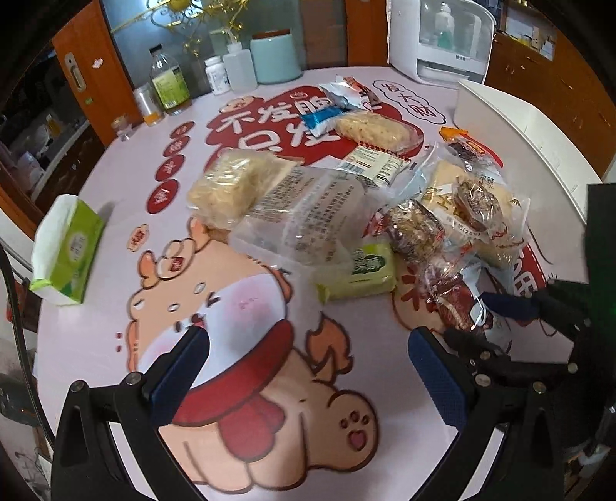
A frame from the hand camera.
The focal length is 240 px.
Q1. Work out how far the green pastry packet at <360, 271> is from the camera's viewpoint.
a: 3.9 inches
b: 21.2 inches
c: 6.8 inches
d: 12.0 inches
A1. c

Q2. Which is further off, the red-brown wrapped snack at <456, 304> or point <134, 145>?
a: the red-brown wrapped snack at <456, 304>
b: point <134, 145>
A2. b

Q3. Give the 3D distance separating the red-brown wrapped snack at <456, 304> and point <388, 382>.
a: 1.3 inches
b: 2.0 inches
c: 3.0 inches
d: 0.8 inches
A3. c

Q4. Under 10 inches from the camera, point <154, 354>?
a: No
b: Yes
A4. b

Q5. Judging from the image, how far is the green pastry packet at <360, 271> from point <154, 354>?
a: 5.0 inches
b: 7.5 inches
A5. b

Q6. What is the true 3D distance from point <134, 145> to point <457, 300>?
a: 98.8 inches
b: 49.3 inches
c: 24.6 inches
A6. c

